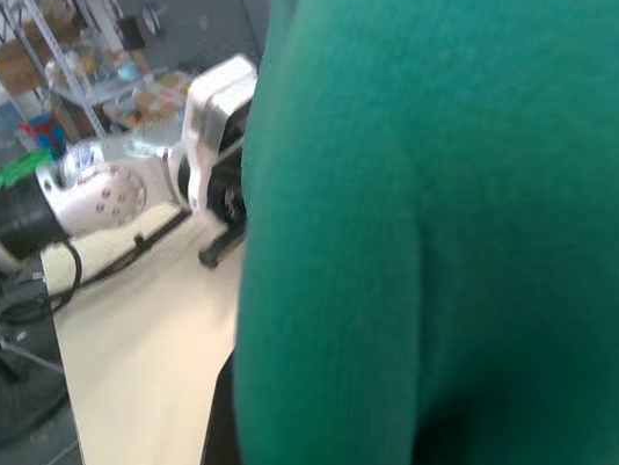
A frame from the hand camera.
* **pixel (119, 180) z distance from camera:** 32.9 centimeters
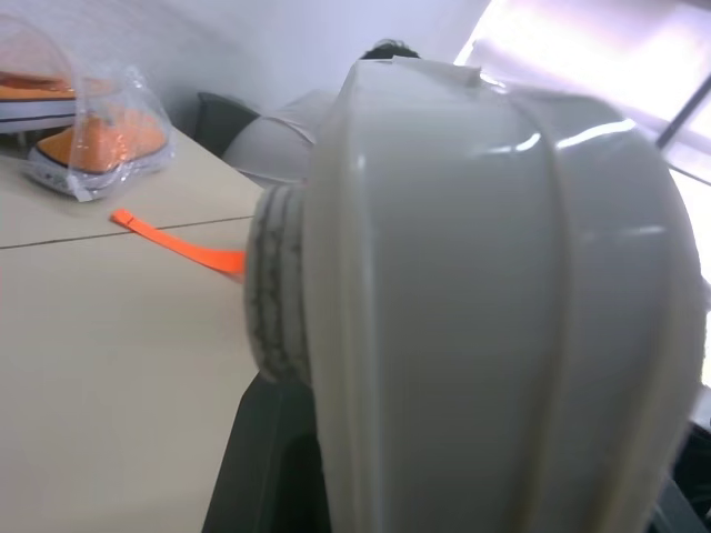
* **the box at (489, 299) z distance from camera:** 4.9 centimeters
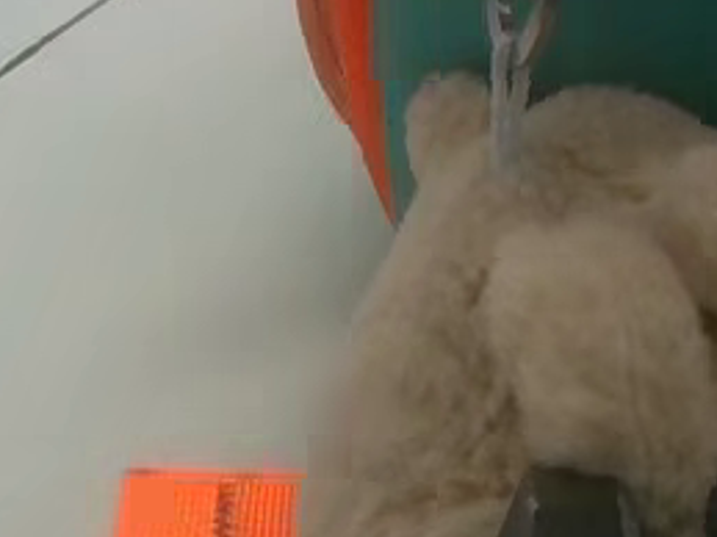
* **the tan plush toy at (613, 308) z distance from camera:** 8.8 centimeters
